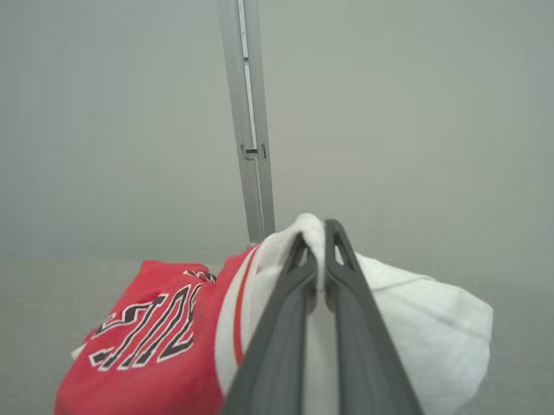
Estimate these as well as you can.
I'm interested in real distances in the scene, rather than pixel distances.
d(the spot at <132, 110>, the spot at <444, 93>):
26.3 in
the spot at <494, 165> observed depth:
22.8 in
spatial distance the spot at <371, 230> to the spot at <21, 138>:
33.7 in
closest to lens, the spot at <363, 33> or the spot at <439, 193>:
the spot at <363, 33>
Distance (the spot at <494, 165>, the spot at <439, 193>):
5.1 in
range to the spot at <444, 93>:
21.3 in
